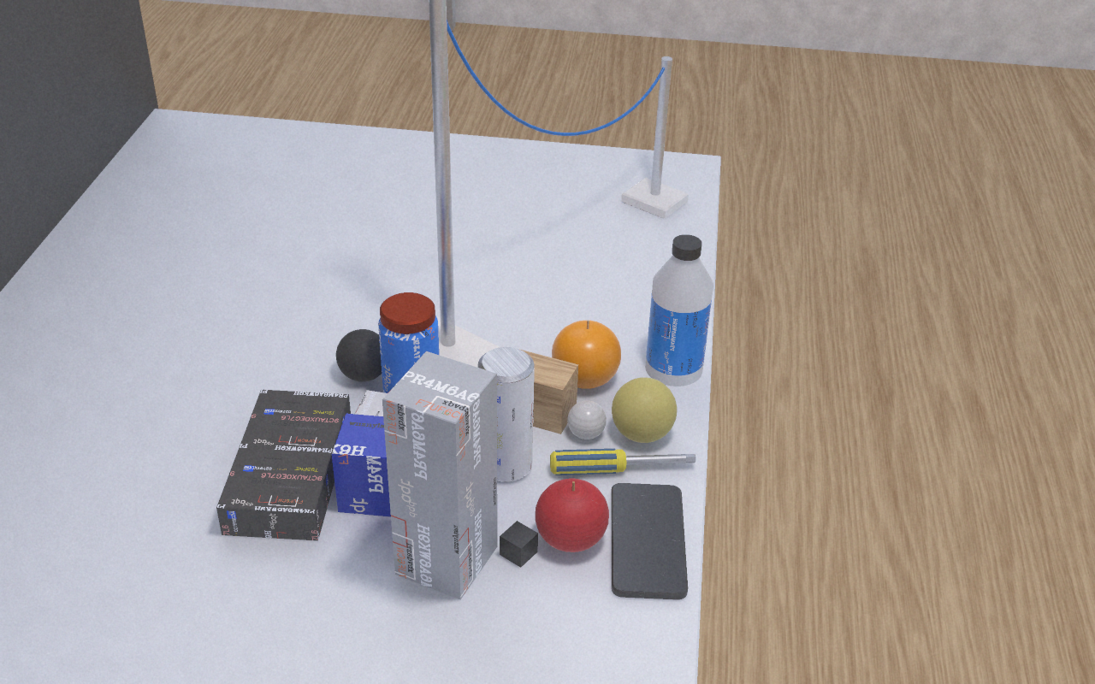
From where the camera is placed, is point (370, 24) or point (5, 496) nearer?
point (5, 496)

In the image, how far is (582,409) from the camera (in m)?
1.266

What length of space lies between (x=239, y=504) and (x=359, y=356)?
23.1 centimetres

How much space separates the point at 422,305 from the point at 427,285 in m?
0.227

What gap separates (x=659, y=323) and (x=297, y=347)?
407 mm

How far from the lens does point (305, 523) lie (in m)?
1.152

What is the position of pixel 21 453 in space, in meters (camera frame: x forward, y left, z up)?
(1.251, 0.526, -0.112)

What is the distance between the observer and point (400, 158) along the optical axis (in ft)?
5.731

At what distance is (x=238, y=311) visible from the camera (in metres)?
1.451

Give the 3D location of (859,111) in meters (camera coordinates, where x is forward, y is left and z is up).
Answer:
(3.817, -0.952, 0.704)

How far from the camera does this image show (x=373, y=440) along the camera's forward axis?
116.4 cm

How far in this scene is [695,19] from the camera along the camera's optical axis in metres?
4.167

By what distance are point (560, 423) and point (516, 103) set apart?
2655 mm

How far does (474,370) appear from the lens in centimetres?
104.0

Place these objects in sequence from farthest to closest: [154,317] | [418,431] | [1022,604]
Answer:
1. [1022,604]
2. [154,317]
3. [418,431]

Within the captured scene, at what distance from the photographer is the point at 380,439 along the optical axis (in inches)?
45.92

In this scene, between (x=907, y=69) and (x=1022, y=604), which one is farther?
(x=907, y=69)
